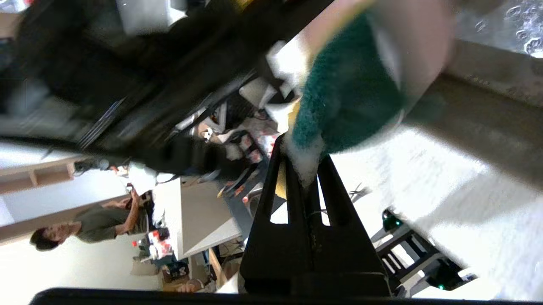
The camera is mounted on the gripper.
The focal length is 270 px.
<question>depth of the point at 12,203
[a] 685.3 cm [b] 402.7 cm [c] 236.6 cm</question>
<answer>b</answer>
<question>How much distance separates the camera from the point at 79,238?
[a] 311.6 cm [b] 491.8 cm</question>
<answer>a</answer>
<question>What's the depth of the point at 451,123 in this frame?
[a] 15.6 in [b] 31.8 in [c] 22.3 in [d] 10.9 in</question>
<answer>d</answer>
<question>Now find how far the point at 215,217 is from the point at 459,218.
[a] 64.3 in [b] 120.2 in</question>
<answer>a</answer>
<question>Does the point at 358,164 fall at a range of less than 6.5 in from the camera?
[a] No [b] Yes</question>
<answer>a</answer>
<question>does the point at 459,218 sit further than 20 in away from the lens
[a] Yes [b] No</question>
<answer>b</answer>
